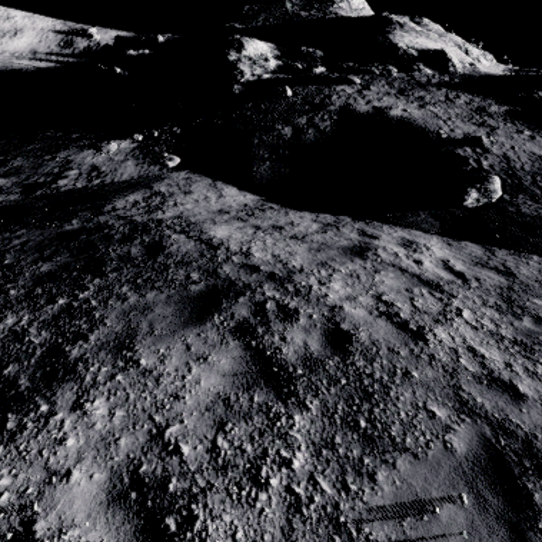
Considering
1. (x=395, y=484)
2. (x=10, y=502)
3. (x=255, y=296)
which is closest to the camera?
(x=10, y=502)

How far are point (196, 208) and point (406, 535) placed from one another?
31.9 feet

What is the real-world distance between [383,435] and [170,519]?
2.22 m

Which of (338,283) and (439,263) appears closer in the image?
(338,283)

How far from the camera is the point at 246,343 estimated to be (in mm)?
5805

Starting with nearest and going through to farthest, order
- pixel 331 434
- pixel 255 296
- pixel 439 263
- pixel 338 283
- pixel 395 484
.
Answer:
pixel 395 484 → pixel 331 434 → pixel 255 296 → pixel 338 283 → pixel 439 263

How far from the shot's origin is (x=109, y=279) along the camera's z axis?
23.8ft

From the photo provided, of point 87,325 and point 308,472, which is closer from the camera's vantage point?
point 308,472

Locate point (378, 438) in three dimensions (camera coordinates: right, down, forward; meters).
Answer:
(1.07, 1.67, 4.69)

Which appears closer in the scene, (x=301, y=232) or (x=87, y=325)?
(x=87, y=325)

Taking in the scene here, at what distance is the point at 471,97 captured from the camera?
2667 cm

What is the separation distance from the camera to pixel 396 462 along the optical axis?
14.6ft

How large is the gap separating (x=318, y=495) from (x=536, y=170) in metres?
16.2

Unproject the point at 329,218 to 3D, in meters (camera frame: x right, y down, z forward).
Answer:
(1.60, -1.48, 12.68)

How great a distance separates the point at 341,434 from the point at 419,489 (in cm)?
86

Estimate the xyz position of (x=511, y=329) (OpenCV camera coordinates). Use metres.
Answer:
(3.57, 0.86, 7.00)

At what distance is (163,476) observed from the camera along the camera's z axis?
403 cm

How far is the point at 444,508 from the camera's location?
407cm

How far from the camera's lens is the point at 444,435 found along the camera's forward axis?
4.78 metres

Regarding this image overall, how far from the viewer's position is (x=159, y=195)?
1301cm

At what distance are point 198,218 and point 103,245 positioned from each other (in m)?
2.91

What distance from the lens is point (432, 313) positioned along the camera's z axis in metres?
7.06

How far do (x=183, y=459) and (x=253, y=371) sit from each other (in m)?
1.43
